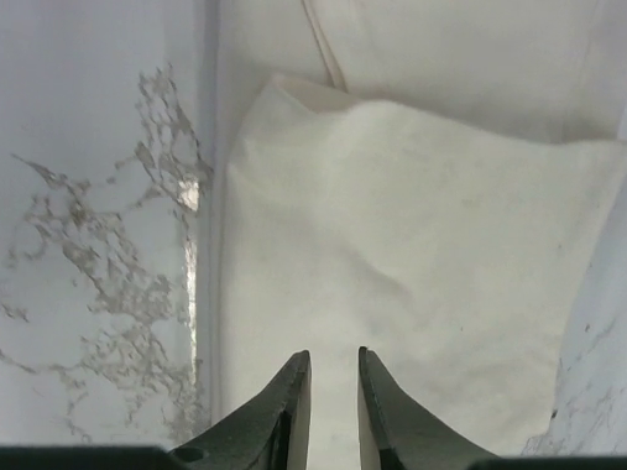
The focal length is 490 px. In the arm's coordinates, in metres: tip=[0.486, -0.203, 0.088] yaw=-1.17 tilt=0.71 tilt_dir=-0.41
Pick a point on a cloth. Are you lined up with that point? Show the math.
Cloth: pixel (411, 234)
Going straight down, the gripper lands at: (241, 284)
Error right in the picture ≈ 0.083 m
Error up in the picture ≈ 0.012 m
Picture right, in the arm's axes = (cos(yaw), sin(yaw)) = (cos(-1.17), sin(-1.17)) = (0.390, -0.921)
Picture up, in the arm's axes = (-sin(yaw), cos(yaw)) = (0.921, 0.390)
Move = error right × picture right + error up × picture up = 0.083 × (0.390, -0.921) + 0.012 × (0.921, 0.390) = (0.043, -0.072) m
Target = tip + move = (0.486, -0.203) + (0.043, -0.072) = (0.529, -0.275) m
Distance to move = √(0.043² + (-0.072)²) = 0.084 m
Lined up (within 0.02 m)? 0.084 ≥ 0.02, so no
